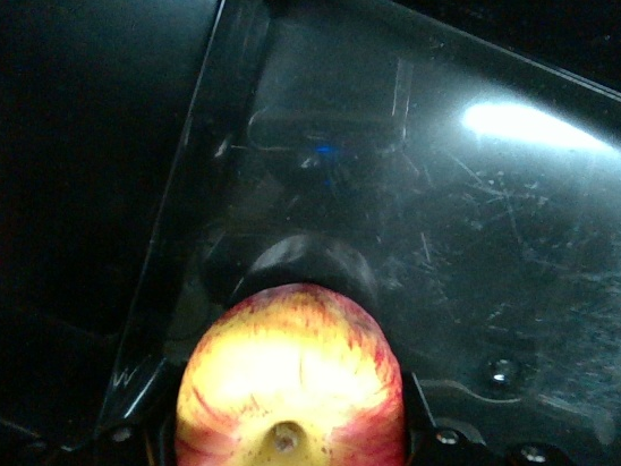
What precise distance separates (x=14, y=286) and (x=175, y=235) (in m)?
0.07

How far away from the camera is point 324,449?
11.7cm

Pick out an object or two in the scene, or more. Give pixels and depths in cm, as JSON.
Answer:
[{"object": "apple", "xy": [287, 399], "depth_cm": 11.2}, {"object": "glossy box floor", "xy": [502, 246], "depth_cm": 16.3}]

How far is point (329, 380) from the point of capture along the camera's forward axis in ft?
0.36

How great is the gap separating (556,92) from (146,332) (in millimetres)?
180

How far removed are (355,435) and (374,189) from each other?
85 millimetres

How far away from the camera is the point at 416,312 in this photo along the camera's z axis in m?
0.17

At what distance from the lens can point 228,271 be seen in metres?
0.17

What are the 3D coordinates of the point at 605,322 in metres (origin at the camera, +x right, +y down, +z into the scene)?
(0.115, 0.035, 0.166)

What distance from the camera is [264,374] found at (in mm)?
112

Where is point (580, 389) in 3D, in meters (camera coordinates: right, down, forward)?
(0.110, 0.064, 0.173)

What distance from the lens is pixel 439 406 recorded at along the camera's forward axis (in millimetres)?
179

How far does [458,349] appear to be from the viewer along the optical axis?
173mm

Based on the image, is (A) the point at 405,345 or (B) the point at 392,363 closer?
(B) the point at 392,363

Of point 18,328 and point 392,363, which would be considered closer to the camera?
point 392,363

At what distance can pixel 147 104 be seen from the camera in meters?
0.16

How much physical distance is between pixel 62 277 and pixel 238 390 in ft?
0.35
